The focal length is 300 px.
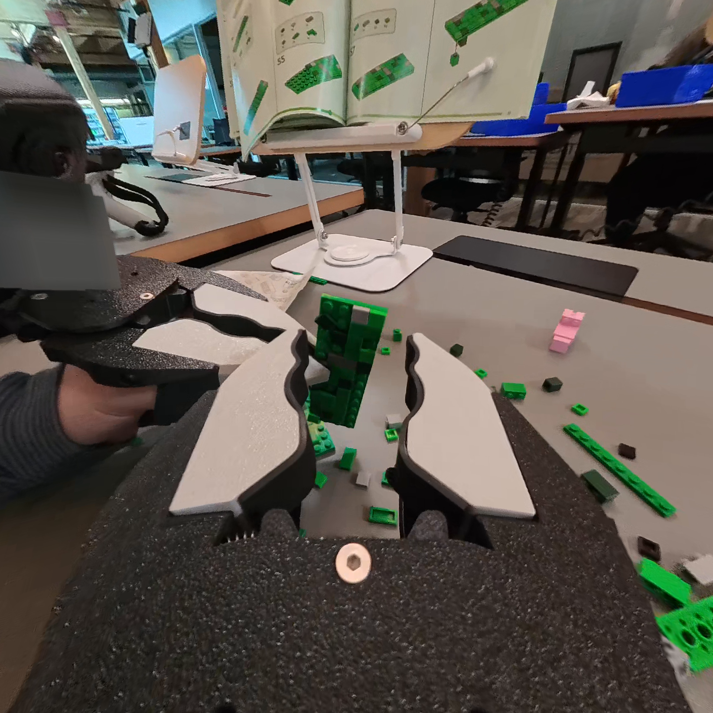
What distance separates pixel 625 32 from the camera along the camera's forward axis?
2.359m

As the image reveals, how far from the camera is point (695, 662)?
4.63 inches

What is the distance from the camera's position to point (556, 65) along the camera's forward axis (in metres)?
2.698

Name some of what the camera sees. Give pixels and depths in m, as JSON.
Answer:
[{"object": "instruction booklet", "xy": [365, 57], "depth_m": 0.311}, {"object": "long green plate", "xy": [617, 468], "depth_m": 0.182}, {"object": "white stand", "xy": [355, 261], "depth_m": 0.450}]

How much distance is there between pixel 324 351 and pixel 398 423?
90 millimetres

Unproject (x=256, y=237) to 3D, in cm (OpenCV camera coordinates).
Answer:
(-18.5, -21.9, 55.2)

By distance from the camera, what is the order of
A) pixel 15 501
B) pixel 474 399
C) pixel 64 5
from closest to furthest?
1. pixel 474 399
2. pixel 15 501
3. pixel 64 5

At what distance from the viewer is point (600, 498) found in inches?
6.64

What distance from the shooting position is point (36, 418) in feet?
0.512

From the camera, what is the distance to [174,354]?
0.451 ft

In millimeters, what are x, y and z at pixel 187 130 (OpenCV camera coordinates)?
(-441, -590, 780)

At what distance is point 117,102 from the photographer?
16.325 feet

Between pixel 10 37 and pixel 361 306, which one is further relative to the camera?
pixel 10 37

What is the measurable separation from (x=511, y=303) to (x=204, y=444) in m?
0.356

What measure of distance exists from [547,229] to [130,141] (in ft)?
19.436

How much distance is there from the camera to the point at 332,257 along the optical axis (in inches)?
18.46

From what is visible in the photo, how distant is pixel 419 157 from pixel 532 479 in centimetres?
213.9

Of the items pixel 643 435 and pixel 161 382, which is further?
pixel 643 435
